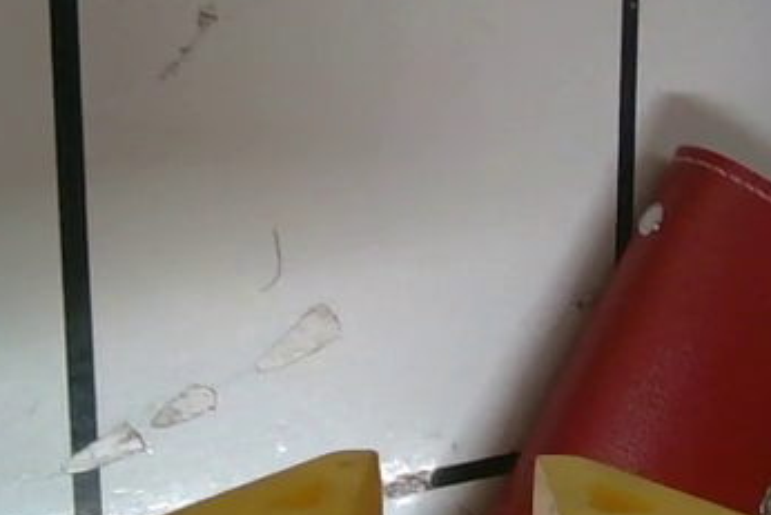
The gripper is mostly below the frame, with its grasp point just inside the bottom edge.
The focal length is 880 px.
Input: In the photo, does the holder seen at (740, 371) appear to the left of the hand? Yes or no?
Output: no
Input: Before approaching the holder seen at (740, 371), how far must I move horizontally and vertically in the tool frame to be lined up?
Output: 5.3cm right, 3.3cm down.
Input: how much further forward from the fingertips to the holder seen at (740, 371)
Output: Approximately 6.2cm.
